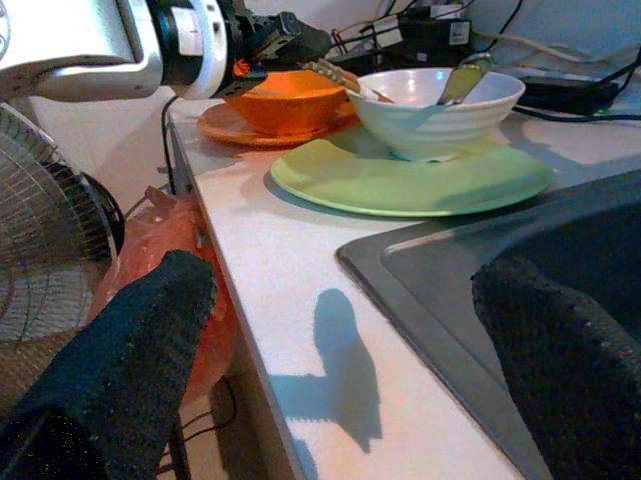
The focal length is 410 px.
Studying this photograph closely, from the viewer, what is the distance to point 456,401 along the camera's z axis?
0.156m

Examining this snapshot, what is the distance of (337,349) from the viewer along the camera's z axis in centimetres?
18.6

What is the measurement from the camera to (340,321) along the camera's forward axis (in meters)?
0.202

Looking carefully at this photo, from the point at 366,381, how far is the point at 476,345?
5.4 cm

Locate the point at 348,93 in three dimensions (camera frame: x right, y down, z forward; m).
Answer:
(0.024, -0.124, 0.350)

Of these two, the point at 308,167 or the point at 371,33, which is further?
the point at 371,33

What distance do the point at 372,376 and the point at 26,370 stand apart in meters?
0.522

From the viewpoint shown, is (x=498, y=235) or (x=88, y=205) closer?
(x=498, y=235)

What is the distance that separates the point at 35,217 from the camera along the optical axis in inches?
18.58

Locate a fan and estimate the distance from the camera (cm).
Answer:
(50, 250), 49.0 cm

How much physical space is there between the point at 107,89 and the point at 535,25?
24.01 inches

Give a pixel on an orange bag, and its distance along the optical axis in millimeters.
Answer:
(155,234), 461 millimeters

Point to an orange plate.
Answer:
(231, 129)

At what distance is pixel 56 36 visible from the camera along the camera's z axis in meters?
0.189

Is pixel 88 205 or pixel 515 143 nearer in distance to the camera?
pixel 515 143

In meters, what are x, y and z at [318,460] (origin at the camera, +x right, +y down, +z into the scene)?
(0.000, 0.079, 0.141)

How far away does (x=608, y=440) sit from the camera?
6.1 centimetres

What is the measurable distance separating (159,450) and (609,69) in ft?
2.066

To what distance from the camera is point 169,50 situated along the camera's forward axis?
22.5cm

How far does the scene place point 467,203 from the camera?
286 mm
